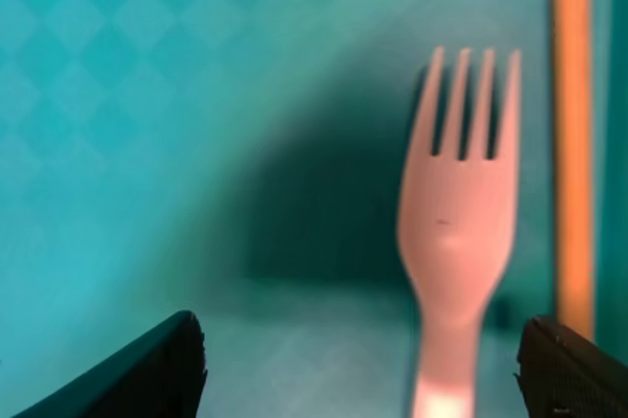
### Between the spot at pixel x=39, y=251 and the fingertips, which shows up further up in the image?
The spot at pixel x=39, y=251

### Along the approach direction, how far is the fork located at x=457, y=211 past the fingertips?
0.8in

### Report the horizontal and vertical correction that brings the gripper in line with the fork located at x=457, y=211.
Right by 0.8in, up by 0.7in

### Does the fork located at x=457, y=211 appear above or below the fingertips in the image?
Above

